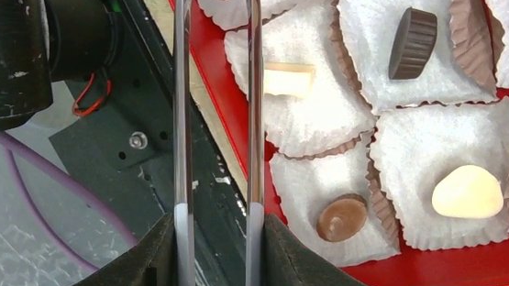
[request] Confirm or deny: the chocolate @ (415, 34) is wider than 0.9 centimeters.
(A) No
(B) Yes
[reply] B
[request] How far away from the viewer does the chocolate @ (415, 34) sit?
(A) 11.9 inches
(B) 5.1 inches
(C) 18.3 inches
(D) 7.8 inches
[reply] D
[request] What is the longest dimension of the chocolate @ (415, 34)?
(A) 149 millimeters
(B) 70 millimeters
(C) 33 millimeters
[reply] C
